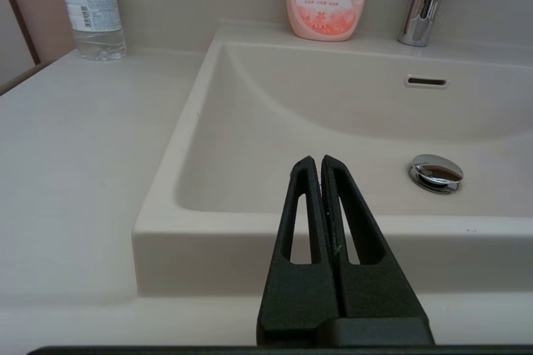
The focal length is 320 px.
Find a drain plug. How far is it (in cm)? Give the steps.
Pixel: (437, 172)
Edges: (411, 163), (459, 184)
Size in pixels = sqrt((459 - 411)**2 + (184 - 163)**2) = 52 px
True size ~ 6.8 cm
Depth = focal length * true size / size in pixels = 320 * 6.8 / 52 = 41.8 cm
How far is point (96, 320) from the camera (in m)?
0.18
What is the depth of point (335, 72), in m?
0.46
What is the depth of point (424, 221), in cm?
17.5
